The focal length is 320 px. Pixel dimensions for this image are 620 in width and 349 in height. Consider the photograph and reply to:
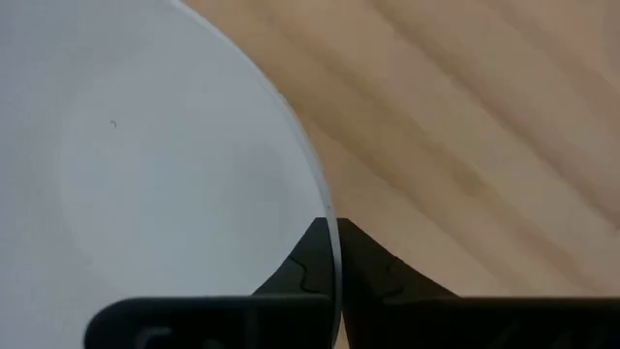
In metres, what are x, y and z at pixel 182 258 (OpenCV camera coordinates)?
(-0.055, 0.036, 0.138)

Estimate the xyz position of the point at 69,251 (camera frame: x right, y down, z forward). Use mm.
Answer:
(-109, 34, 142)

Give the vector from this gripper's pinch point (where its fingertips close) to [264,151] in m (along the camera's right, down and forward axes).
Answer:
(-0.027, -0.028, 0.011)

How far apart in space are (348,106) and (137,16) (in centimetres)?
9.1

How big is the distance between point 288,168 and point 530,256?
0.126m

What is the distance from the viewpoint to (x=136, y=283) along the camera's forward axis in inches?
5.58

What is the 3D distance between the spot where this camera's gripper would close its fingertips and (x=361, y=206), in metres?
0.048

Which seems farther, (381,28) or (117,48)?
(381,28)

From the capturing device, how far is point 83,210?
14.2 centimetres

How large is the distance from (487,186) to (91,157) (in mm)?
180

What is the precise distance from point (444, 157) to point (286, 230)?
0.269 ft

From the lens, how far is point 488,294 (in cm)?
15.5

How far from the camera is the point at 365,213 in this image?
155mm

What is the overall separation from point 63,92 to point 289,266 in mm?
123

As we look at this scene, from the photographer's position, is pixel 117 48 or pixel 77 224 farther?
pixel 77 224

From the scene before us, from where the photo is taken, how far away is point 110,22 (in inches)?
4.39

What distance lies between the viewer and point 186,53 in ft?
0.368

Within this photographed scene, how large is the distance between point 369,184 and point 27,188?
154 millimetres

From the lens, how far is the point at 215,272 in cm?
13.5

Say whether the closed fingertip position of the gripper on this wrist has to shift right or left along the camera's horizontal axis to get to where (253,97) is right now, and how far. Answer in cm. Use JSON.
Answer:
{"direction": "left", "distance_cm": 3.0}

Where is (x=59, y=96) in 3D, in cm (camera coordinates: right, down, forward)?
(-10.2, -3.3, 12.7)

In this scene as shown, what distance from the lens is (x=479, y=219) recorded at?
0.150m

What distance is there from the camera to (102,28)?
4.45 inches

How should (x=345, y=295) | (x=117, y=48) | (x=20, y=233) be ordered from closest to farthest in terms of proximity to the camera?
(x=345, y=295) < (x=117, y=48) < (x=20, y=233)

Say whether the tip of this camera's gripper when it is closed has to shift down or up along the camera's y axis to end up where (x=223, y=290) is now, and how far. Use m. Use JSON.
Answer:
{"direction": "down", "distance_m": 0.030}

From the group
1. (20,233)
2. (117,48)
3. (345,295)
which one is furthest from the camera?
(20,233)
